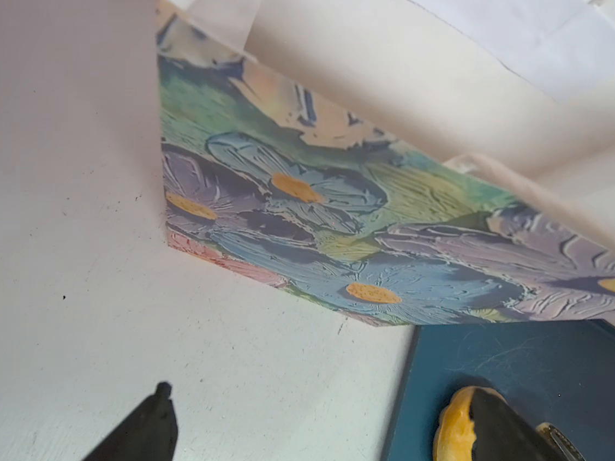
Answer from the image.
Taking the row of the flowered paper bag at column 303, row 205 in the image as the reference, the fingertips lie below it.
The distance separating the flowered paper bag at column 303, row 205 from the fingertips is 63mm.
